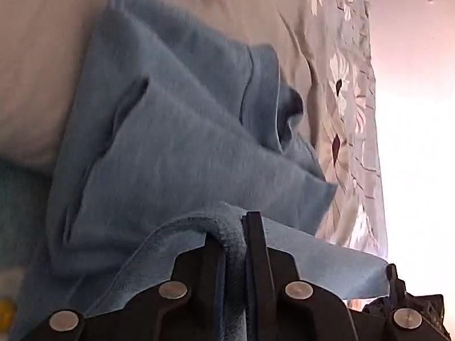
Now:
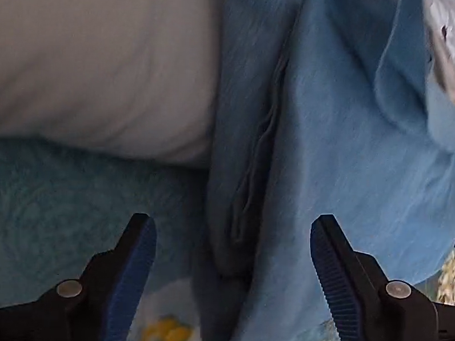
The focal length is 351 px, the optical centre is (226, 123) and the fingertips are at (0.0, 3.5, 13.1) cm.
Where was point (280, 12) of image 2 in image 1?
[135, 57]
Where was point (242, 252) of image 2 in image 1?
[71, 254]
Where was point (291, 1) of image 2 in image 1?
[148, 49]
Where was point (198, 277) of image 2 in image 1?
[35, 268]
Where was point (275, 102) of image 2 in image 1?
[114, 134]
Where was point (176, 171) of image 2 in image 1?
[28, 174]
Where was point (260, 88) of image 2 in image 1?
[102, 119]
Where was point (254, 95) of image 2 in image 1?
[96, 124]
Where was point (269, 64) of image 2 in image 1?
[114, 100]
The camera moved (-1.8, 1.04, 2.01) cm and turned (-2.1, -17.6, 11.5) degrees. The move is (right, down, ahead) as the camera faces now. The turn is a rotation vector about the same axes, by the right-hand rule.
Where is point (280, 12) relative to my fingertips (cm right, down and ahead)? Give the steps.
Match in image 1: (135, 57)
Lens distortion: too large to triangulate
Estimated depth ≈ 13.5 cm
Right of the camera ≈ 2.2 cm
Down from the camera ≈ -4.4 cm
Offset = (right, down, depth) - fingertips = (2.2, -4.4, 13.5) - (0.0, 3.5, 13.1) = (2.2, -7.9, 0.4) cm
Would the fingertips close on that exact spot? no
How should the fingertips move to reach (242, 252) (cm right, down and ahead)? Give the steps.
Match in image 1: (71, 254)
Lens distortion: too large to triangulate
Estimated depth ≈ 14.4 cm
Right of the camera ≈ 0.7 cm
Down from the camera ≈ 5.6 cm
Offset = (right, down, depth) - fingertips = (0.7, 5.6, 14.4) - (0.0, 3.5, 13.1) = (0.7, 2.1, 1.3) cm
Would the fingertips close on that exact spot? no
